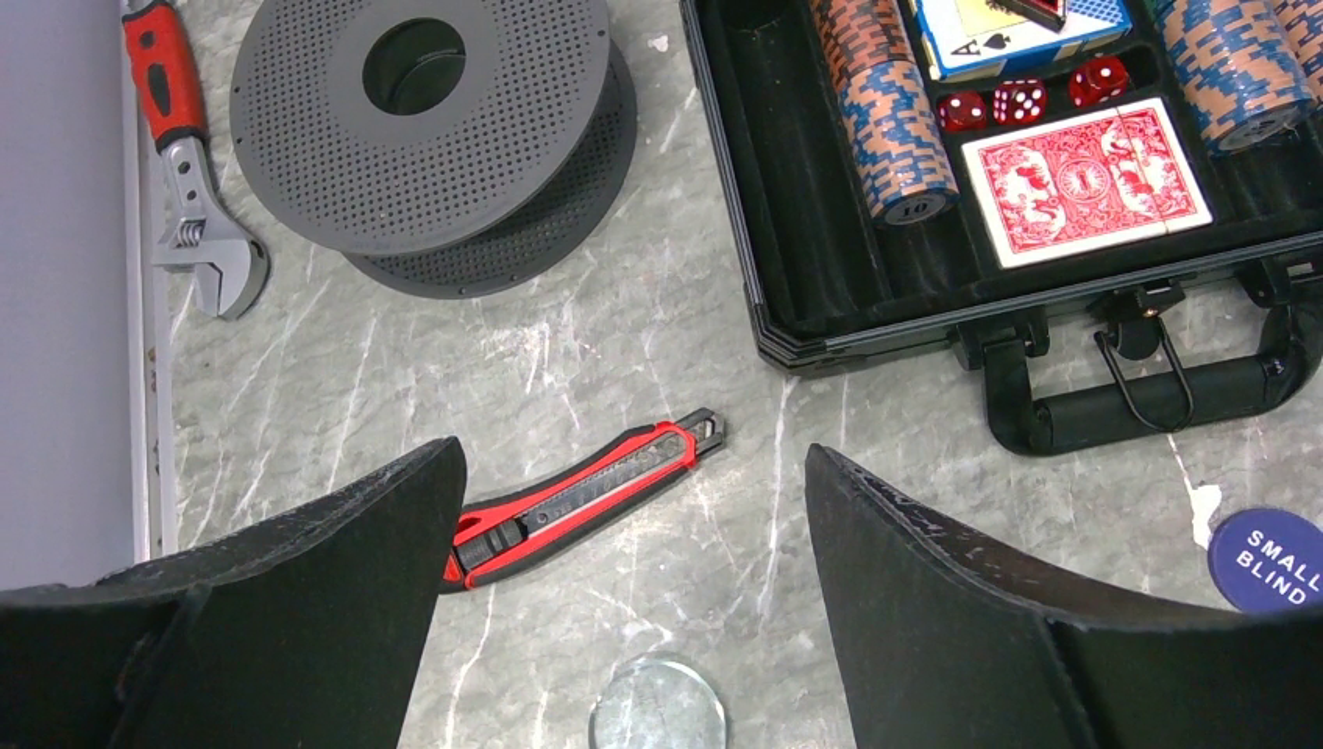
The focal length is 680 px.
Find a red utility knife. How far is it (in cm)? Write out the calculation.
Location: (585, 496)
Opposite edges: (565, 471), (593, 531)
Size in pixels = sqrt((593 - 565)**2 + (531 - 471)**2) = 66 px
Real size ~ 3.2 cm
Depth = focal length * real size / size in pixels = 680 * 3.2 / 66 = 33.0 cm
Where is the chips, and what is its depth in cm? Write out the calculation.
Location: (882, 110)
Opposite edges: (841, 119), (925, 91)
Size in pixels = sqrt((925 - 841)**2 + (119 - 91)**2) = 89 px
Real size ~ 3.9 cm
Depth = focal length * real size / size in pixels = 680 * 3.9 / 89 = 29.8 cm
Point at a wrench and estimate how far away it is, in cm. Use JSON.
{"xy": [194, 205], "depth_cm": 40.0}
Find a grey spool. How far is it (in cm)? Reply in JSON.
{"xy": [422, 131], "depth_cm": 31.9}
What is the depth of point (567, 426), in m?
0.347
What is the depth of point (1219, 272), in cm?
27.3
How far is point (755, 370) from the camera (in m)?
0.338
